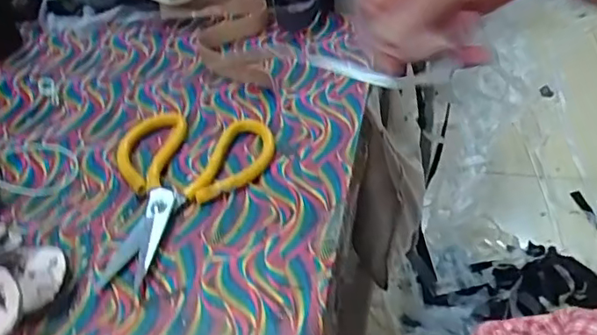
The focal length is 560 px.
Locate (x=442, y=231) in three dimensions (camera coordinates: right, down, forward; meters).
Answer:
(0.334, 0.149, 1.293)

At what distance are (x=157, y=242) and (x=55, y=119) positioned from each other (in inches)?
8.63

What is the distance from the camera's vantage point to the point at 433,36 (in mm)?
313

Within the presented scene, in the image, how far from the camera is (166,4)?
669mm

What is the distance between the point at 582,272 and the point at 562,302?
0.08 metres

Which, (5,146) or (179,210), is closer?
(179,210)

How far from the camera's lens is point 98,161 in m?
0.48

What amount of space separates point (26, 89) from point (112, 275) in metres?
0.30

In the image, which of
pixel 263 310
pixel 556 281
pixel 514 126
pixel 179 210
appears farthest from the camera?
pixel 514 126

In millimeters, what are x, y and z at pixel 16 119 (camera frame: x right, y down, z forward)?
(-275, -47, 543)

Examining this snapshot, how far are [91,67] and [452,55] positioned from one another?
0.42 m

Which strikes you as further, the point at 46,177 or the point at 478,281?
the point at 478,281

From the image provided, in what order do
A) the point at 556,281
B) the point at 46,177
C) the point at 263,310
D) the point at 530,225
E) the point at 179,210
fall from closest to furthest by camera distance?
the point at 263,310 < the point at 179,210 < the point at 46,177 < the point at 556,281 < the point at 530,225

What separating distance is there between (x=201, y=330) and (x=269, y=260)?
0.223 feet

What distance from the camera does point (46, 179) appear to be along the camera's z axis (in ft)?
1.58

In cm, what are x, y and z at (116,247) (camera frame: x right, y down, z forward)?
(-13.2, 5.8, 40.6)

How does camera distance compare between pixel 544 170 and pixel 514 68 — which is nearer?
pixel 544 170

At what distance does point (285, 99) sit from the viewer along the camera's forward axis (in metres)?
0.53

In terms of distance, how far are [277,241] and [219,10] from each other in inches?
14.09

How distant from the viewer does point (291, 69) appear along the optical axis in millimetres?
569

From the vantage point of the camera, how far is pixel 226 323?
0.35 m

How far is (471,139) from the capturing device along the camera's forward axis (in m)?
1.50

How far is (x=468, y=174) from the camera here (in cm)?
145.1
